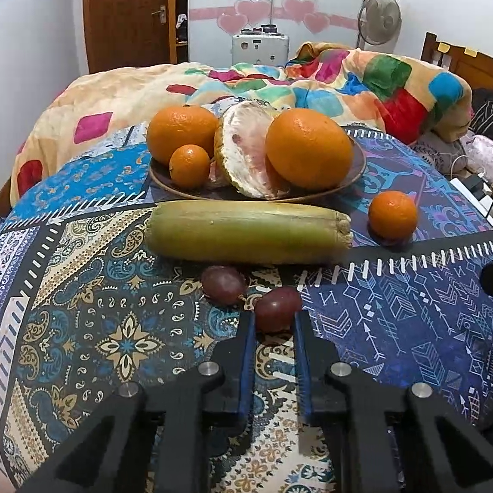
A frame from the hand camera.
Should the camera swing left or right to bring the patterned cloth at (68, 309) toward the centre of the view?
Answer:
left
If you pull the mandarin at (393, 214) toward the centre of the photo, on which side of it are you, right or left?
Answer:
left
